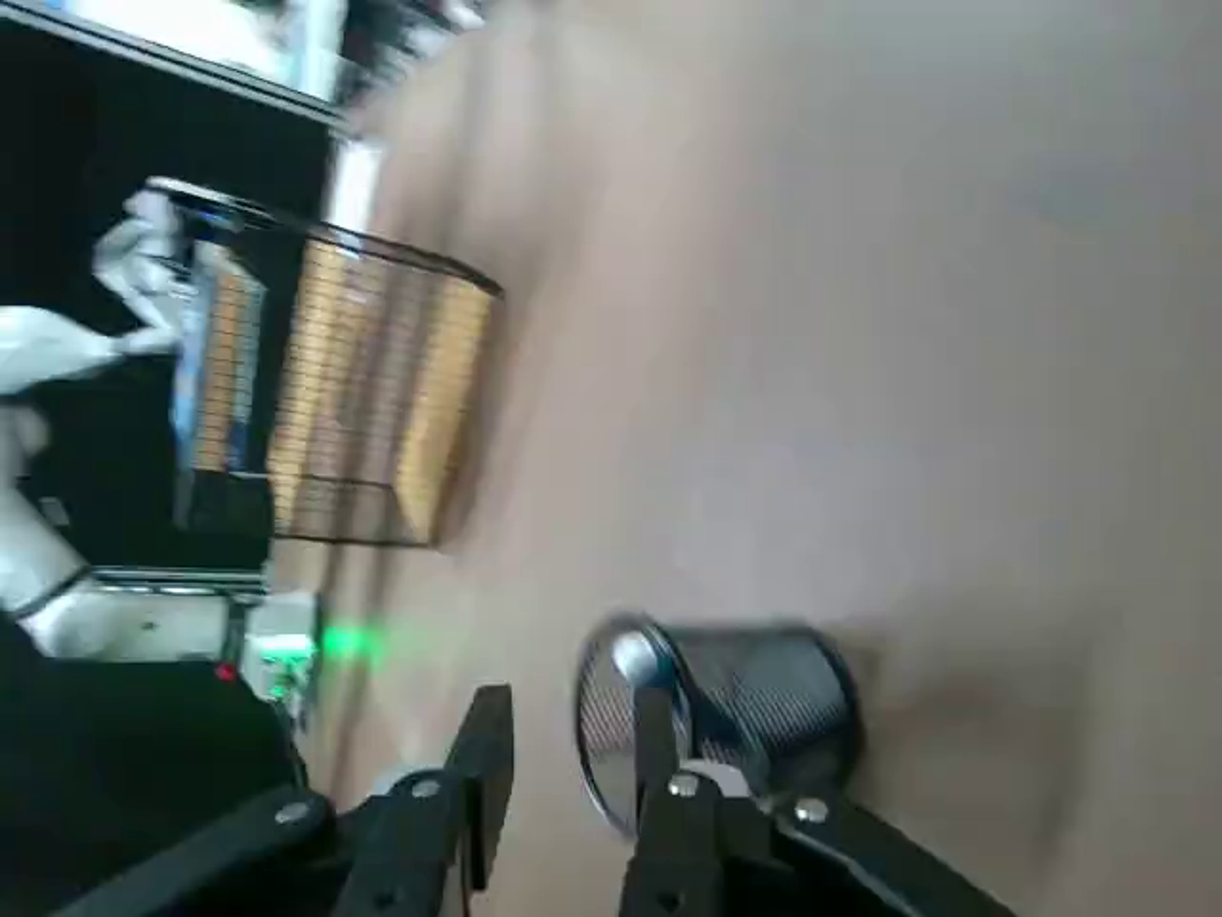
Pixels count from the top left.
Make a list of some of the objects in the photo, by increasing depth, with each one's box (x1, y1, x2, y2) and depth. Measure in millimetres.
- black mesh pen holder: [575, 613, 863, 837]; 302 mm
- black wire basket: [158, 181, 500, 546]; 735 mm

